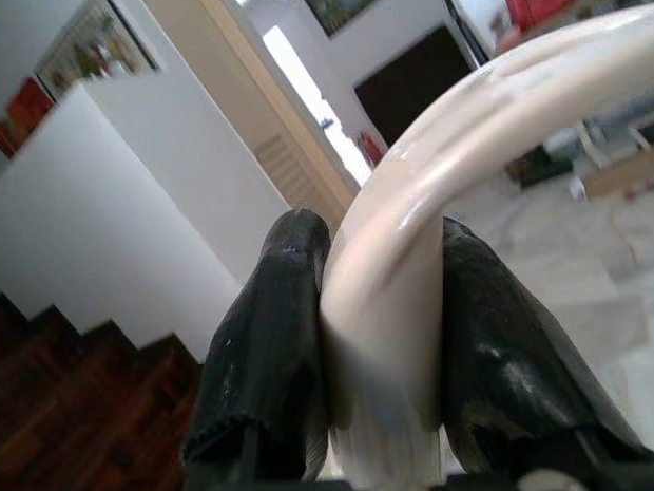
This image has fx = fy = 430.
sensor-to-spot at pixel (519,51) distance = 6.6 cm.
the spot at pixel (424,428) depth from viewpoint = 7.0 cm.
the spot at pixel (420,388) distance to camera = 6.5 cm.
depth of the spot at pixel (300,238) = 6.7 cm.
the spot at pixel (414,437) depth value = 6.9 cm.
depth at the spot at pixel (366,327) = 6.1 cm.
